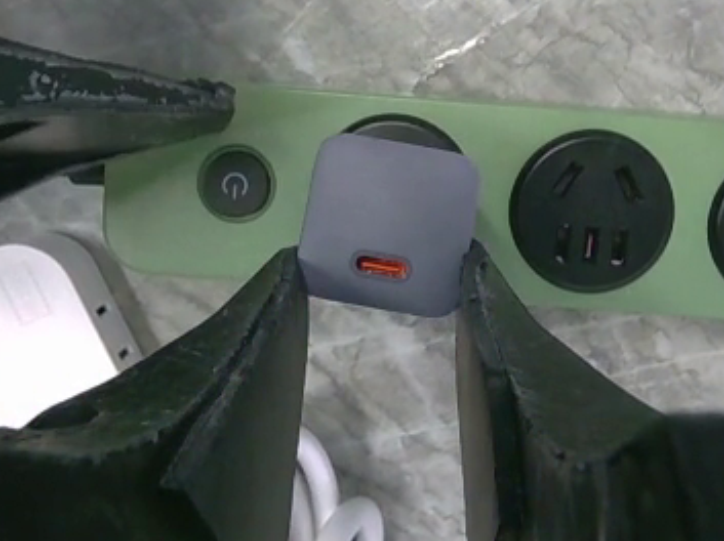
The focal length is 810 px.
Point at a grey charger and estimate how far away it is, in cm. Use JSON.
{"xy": [390, 203], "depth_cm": 13.2}
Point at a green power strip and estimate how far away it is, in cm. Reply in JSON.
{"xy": [163, 232], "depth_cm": 18.4}
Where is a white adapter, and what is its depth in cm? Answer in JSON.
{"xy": [9, 335], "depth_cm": 20.0}
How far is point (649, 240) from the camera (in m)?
0.18
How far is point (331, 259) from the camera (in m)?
0.13
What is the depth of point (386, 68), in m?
0.21
